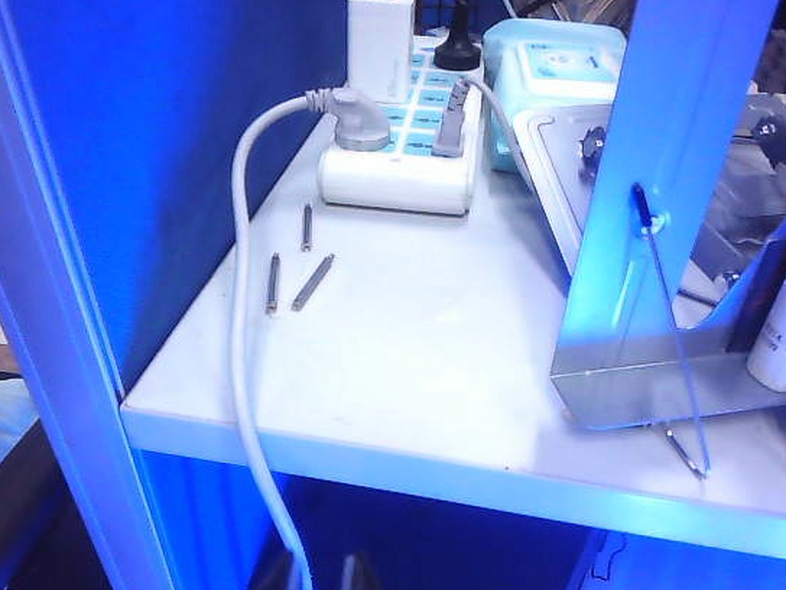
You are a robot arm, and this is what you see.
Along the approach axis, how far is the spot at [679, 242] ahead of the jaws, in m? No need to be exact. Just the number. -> 0.16
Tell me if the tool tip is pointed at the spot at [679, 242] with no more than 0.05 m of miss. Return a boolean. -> False
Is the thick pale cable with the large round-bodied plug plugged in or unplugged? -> Plugged in
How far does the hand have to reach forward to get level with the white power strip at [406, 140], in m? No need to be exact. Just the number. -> 0.36
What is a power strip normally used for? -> It is used to power several electrical devices from one outlet.
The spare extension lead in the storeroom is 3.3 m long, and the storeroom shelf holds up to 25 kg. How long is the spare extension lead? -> 3.3 m
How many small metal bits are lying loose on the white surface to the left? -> Three
